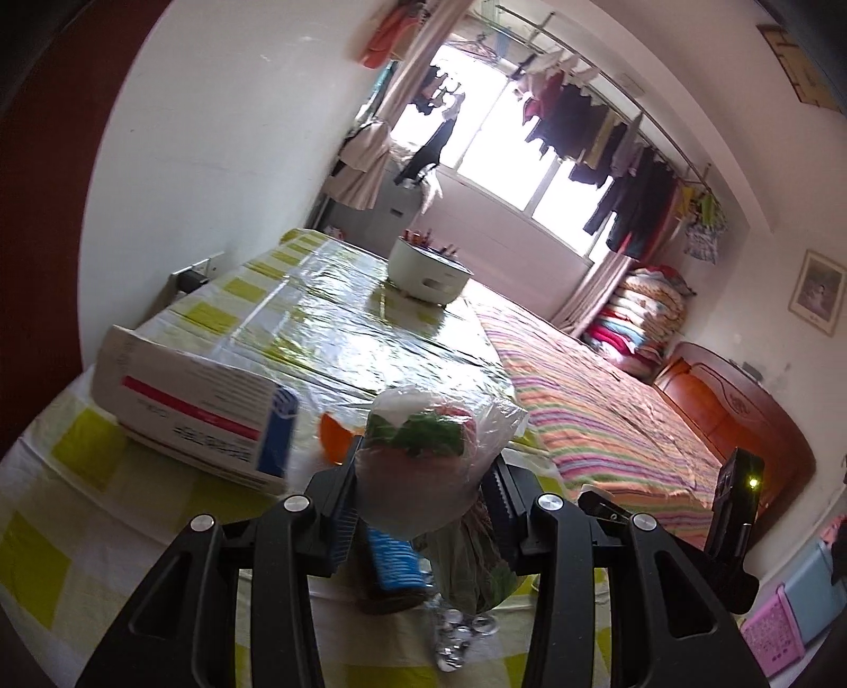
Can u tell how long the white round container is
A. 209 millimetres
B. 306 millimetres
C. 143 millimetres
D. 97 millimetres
A
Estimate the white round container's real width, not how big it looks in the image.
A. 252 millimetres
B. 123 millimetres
B
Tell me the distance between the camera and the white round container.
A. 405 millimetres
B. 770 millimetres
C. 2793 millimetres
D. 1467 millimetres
B
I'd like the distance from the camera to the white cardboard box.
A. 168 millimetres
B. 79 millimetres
A
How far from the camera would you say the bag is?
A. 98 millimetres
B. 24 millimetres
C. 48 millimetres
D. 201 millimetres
A
